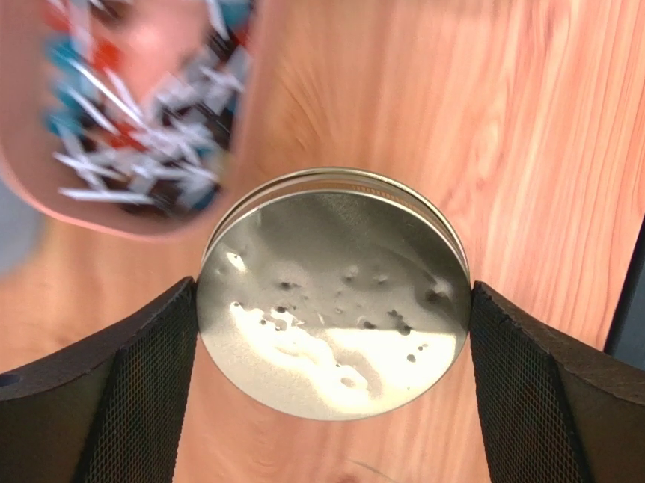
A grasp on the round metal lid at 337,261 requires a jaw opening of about 0.075 meters.
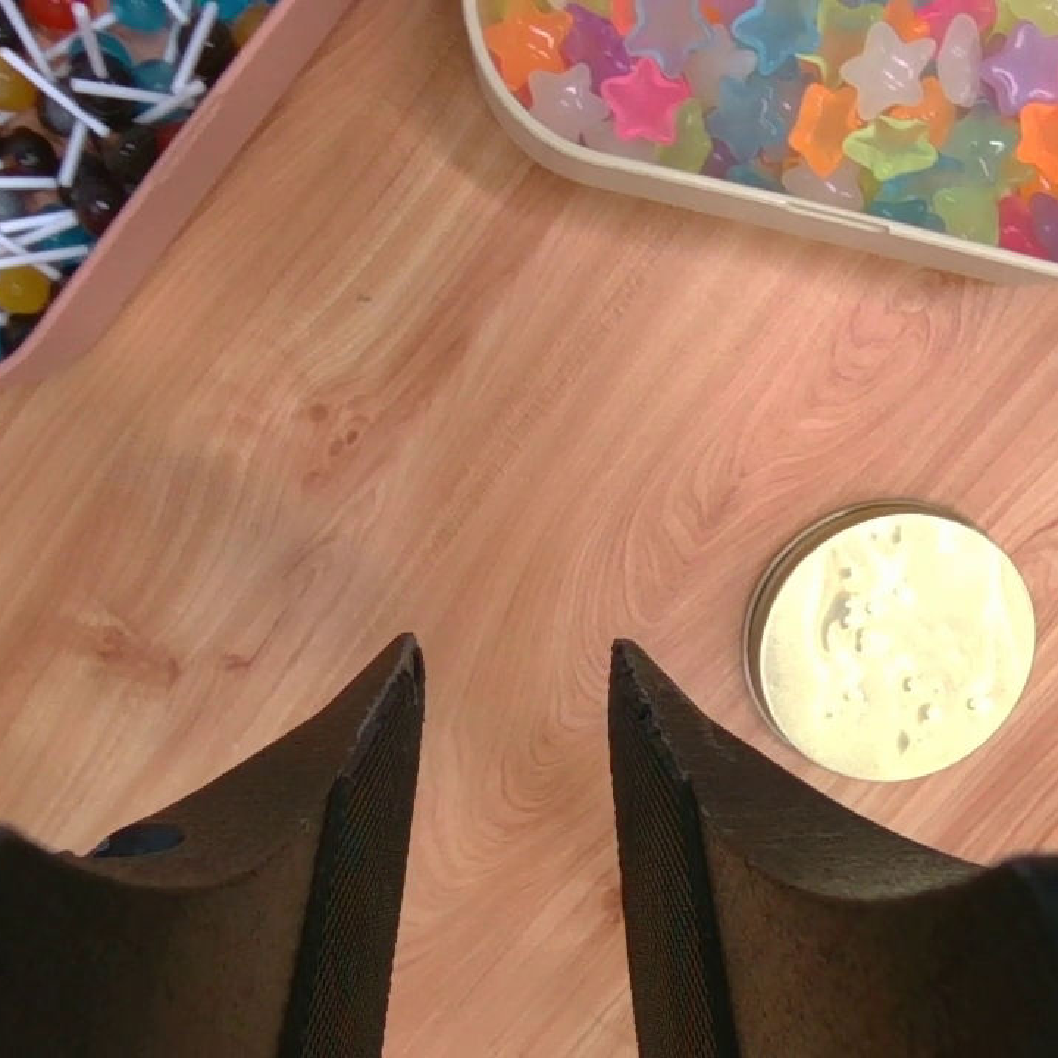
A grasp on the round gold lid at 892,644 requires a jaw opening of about 0.085 meters.
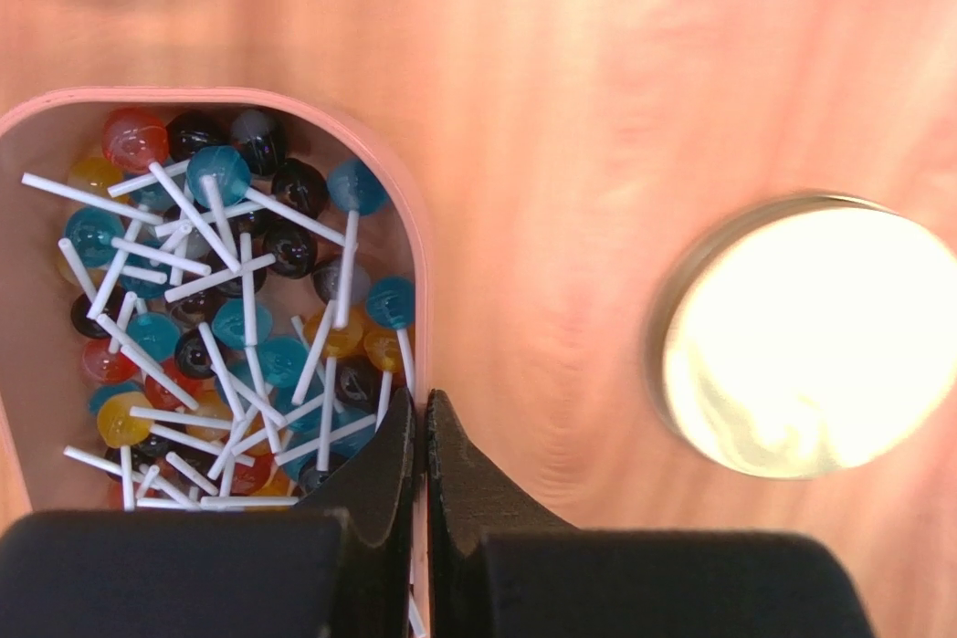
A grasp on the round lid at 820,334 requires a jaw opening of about 0.085 meters.
